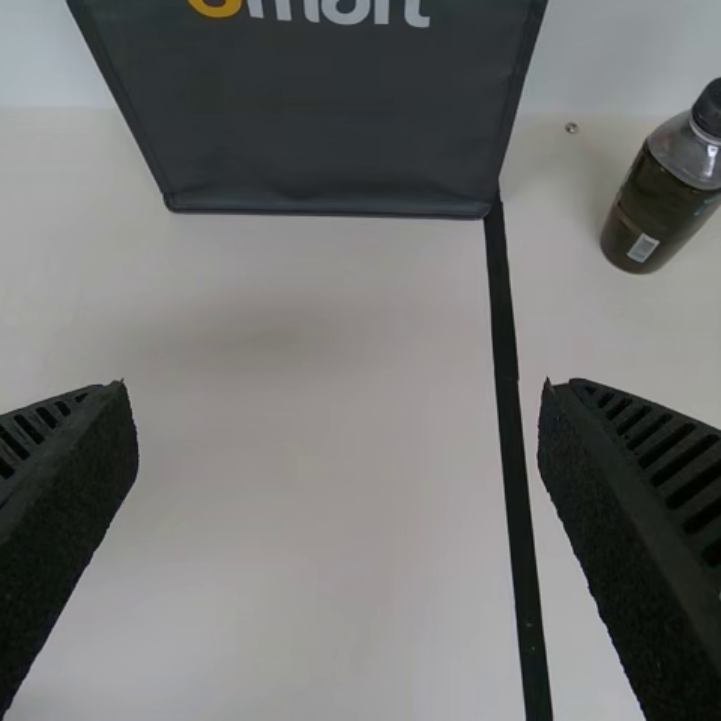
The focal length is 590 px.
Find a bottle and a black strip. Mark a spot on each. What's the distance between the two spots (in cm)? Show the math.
Bottle: at (697, 156), depth ≈ 40.0 cm
Black strip: at (533, 661), depth ≈ 38.4 cm
Difference in the image plane ≈ 35.6 cm
Depth difference = 40.0 − 38.4 = 1.6 cm
Straight-line distance = √(difference in the image plane² + depth difference²) = √(35.6² + 1.6²) = 35.6 cm
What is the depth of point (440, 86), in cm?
41.3
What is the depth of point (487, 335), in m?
0.487
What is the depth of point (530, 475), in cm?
43.7
